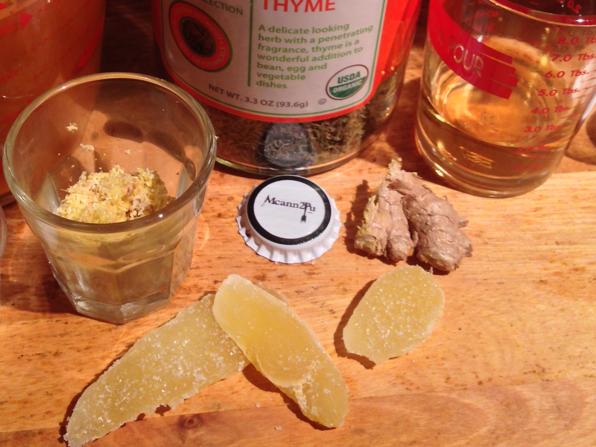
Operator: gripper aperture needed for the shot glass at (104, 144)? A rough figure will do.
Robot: 6 centimetres.
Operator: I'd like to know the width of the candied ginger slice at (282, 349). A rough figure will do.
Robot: 2 centimetres.
